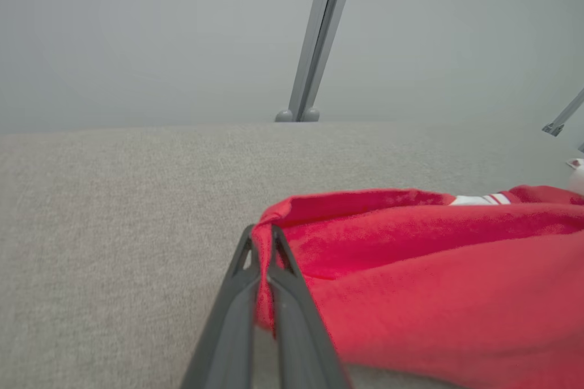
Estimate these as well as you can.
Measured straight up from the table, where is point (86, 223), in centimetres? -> Approx. 0.0 cm
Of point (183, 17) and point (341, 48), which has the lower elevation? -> Point (341, 48)
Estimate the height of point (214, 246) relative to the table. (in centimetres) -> Approx. 0.0 cm
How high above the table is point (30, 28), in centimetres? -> Approx. 2.7 cm
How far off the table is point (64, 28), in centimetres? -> Approx. 2.8 cm
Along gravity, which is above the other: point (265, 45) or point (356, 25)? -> Point (356, 25)
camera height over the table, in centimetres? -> Approx. 14.1 cm
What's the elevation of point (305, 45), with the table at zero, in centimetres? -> Approx. 2.1 cm
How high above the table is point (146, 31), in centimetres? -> Approx. 2.8 cm
